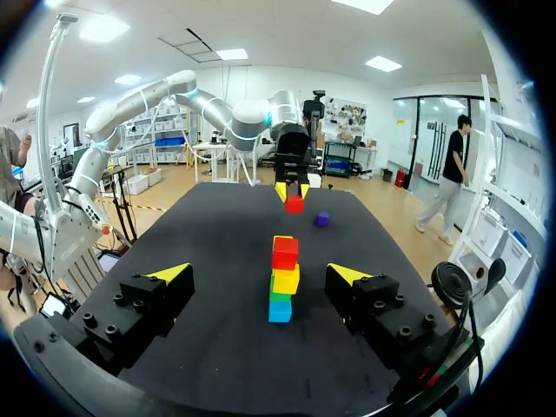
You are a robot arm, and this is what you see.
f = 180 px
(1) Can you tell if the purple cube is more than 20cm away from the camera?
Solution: yes
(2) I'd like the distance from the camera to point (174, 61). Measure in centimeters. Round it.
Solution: 281cm
